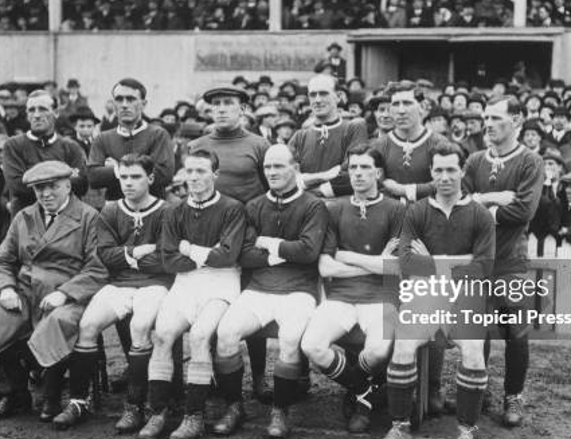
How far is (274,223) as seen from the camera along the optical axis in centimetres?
595

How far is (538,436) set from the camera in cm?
567

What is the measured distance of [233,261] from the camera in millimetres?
5895

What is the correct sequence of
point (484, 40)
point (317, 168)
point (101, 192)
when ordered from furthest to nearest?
1. point (484, 40)
2. point (101, 192)
3. point (317, 168)

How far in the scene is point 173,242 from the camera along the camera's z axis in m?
5.97

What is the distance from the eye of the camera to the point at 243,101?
6871 mm

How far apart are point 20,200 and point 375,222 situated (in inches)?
128

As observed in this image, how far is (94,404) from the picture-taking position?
619cm

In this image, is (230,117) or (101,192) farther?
(101,192)

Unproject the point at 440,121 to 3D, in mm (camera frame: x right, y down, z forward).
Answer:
(1659, -1053, 9826)

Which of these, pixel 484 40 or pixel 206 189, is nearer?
pixel 206 189

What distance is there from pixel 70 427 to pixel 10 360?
62 cm

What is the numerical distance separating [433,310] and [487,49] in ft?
41.9

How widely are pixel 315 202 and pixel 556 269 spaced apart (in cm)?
293

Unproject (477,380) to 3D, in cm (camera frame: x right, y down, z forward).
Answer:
(112, 94, 538)

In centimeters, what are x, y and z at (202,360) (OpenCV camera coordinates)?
(-51, 86, 567)

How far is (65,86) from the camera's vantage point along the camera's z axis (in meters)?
19.1

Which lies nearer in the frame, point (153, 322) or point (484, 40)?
point (153, 322)

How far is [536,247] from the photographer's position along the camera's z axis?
7.89 metres

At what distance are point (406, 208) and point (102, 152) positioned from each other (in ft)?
8.22

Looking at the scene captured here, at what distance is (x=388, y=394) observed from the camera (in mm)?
5497

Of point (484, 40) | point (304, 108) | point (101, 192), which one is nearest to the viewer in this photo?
point (101, 192)

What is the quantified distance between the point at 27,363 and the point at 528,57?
44.3 ft
